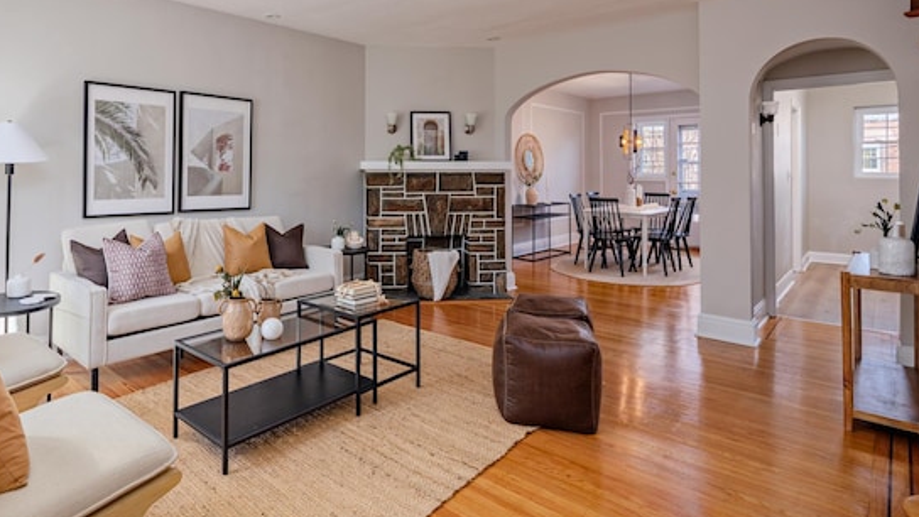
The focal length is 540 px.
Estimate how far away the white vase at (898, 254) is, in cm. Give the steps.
Edges: (896, 236), (896, 276)
Actual span ≈ 19.4 cm
Span in the image = 276 − 236 = 40 px
Depth = focal length × actual span / span in the image = 540 × 19.4 / 40 = 261.9 cm
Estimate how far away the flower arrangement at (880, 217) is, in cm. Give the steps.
Edges: (896, 201), (875, 231)
Actual span ≈ 18.8 cm
Span in the image = √((896 − 875)² + (231 − 201)²) = 37 px
Depth = focal length × actual span / span in the image = 540 × 18.8 / 37 = 274.4 cm
